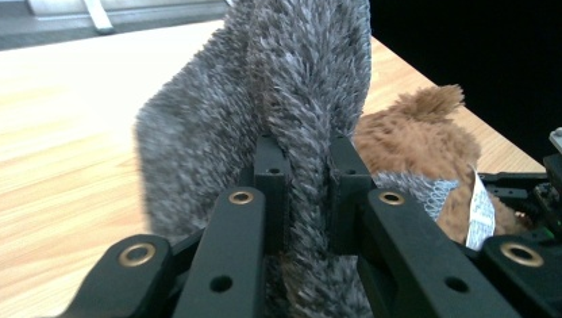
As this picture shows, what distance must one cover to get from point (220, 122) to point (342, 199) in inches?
2.57

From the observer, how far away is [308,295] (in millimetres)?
92

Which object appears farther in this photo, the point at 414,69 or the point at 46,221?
the point at 414,69

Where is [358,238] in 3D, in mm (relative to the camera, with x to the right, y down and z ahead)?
(23, 23, 85)

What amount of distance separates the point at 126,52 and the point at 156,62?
4.2 cm

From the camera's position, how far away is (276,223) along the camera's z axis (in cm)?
8.7

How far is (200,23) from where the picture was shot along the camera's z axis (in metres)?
0.452

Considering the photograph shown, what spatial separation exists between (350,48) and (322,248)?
73 mm

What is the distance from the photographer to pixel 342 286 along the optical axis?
92 millimetres

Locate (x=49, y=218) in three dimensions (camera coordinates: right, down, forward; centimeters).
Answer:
(-18.6, 4.8, 23.3)

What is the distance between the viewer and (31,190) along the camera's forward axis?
24.4cm

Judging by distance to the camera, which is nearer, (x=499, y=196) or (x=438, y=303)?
(x=438, y=303)

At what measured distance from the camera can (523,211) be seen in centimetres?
24.8

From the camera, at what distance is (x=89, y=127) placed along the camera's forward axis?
29.4cm

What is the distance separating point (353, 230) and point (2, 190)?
0.293 m

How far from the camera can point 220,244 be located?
60 mm

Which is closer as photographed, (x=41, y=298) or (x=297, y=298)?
(x=297, y=298)
